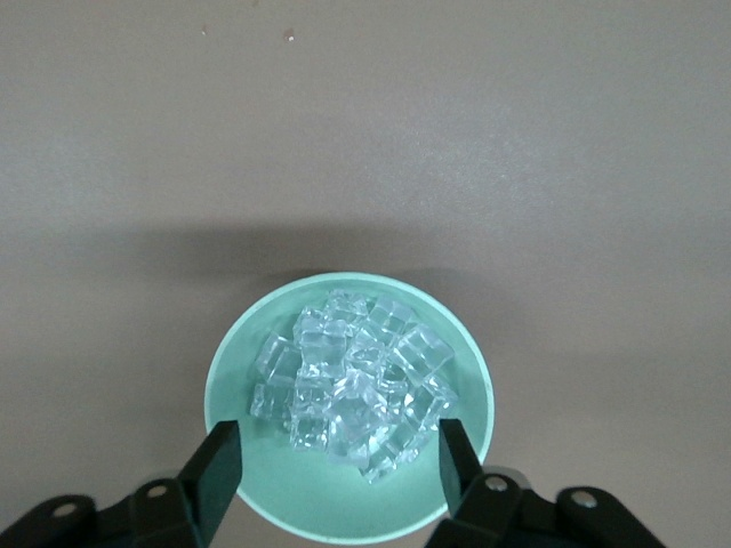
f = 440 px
Along the line the hand is pointing, how far ahead of the fingertips does the ice at pixel x=351, y=381 lie?
=> ~3.0in.
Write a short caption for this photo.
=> Gripper over a bowl of clear cubes
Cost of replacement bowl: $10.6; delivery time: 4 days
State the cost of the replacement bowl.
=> The replacement bowl costs $10.6.
How far to the side of the end effector does the ice at pixel x=351, y=381 lie?
=> Right 0.1in.
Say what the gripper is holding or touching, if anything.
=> Possibly the bowl's rim
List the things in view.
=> There is a round mint-green bowl, a pile of clear ice-like cubes, two black gripper fingers and a plain greyish surface.
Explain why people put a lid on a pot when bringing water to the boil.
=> A lid keeps heat and steam in, so the water boils sooner.
